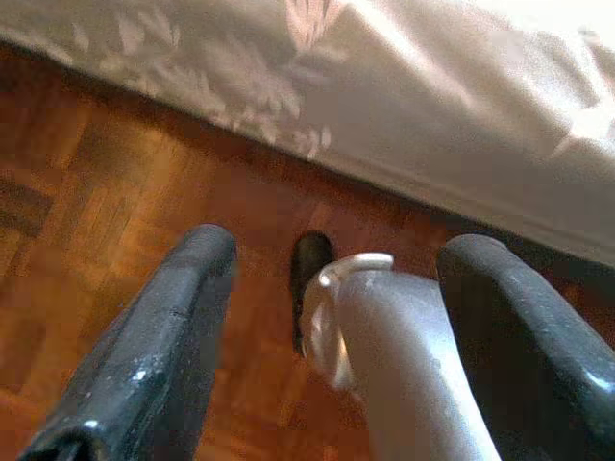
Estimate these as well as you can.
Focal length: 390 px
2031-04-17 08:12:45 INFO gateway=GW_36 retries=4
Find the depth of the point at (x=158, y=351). 5.6 centimeters
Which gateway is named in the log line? GW_36
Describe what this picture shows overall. Two dark gripper fingers reach in from the bottom, with a shiny silvery-white object between them and a slim black item just beyond it. Below is a reddish-brown wooden parquet floor. A pale, shiny fabric with a leafy floral pattern runs across the top.
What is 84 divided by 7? 12
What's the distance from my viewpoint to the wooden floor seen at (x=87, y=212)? 65.1 centimeters
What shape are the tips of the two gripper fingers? Rounded and blunt
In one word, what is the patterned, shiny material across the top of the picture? Fabric
